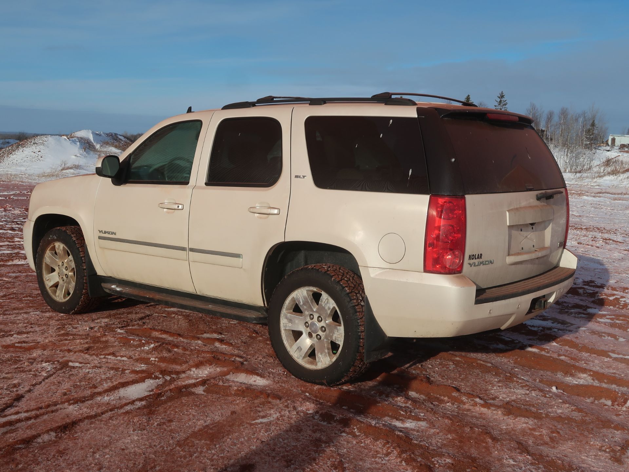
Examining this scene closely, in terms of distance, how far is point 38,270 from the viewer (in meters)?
6.03

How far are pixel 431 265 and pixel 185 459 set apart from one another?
179 cm

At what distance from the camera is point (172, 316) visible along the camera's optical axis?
5.86 m

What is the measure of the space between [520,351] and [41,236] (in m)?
4.94

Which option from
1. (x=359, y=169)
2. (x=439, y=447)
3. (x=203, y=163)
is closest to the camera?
(x=439, y=447)

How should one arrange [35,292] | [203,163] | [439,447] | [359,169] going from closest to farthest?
[439,447] → [359,169] → [203,163] → [35,292]

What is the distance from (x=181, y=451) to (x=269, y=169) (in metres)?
2.13

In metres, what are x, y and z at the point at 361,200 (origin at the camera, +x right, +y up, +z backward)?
(0.31, 0.24, -3.88)

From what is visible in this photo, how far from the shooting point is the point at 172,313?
19.6ft

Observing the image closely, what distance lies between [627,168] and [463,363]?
38.2 meters

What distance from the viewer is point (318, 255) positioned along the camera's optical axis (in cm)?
441

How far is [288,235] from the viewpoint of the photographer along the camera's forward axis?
4.18 metres

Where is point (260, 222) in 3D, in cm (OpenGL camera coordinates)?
(-40, 10, -434)

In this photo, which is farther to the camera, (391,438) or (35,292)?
(35,292)

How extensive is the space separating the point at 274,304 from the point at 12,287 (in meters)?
4.25

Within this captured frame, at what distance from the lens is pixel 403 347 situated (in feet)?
16.8

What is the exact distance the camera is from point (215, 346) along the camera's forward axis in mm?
4922

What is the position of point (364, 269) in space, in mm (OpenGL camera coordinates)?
(329, -217, -3826)

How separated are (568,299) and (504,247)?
340 centimetres

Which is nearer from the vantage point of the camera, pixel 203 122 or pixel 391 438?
pixel 391 438

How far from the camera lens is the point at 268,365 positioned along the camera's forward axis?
4.52 metres

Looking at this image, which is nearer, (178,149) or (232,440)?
(232,440)

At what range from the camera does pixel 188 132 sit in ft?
16.7
